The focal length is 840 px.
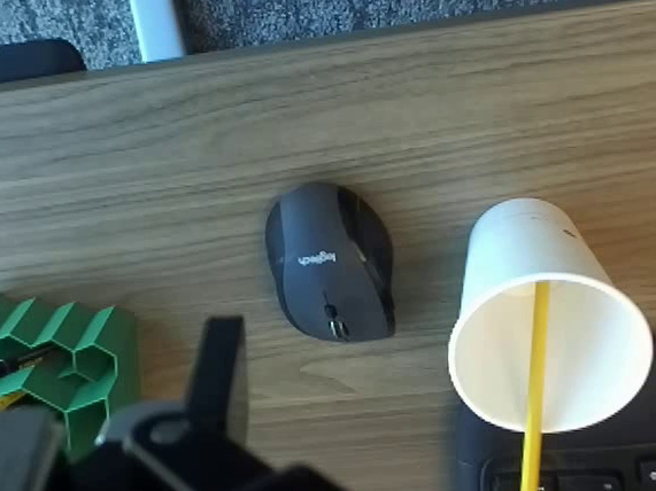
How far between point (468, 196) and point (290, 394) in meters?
0.18

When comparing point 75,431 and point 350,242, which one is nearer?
point 350,242

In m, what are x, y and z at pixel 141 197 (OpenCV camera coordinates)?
(-0.110, -0.028, 0.497)

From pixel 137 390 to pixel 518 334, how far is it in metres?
0.26

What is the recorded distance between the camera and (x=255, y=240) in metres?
0.50

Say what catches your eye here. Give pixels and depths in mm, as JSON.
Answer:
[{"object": "green pen holder", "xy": [98, 361], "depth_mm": 511}, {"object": "dark grey mouse", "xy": [329, 262], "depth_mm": 453}, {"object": "yellow pencil", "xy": [537, 361], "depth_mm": 419}, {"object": "white paper cup", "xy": [512, 249], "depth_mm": 409}]

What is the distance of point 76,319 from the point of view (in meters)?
0.53

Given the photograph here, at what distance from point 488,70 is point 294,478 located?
37.3 cm

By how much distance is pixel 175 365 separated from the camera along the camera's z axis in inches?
21.74

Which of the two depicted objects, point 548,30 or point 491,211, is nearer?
point 548,30

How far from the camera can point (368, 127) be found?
461mm

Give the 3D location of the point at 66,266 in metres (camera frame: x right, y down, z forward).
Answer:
(-0.164, 0.013, 0.525)

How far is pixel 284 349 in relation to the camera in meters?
0.53

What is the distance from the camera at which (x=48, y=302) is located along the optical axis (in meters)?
0.54

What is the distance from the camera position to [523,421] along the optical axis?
40.7cm

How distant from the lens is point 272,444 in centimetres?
57.0

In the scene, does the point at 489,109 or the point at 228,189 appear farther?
the point at 228,189

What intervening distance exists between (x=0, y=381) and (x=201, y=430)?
0.42 metres
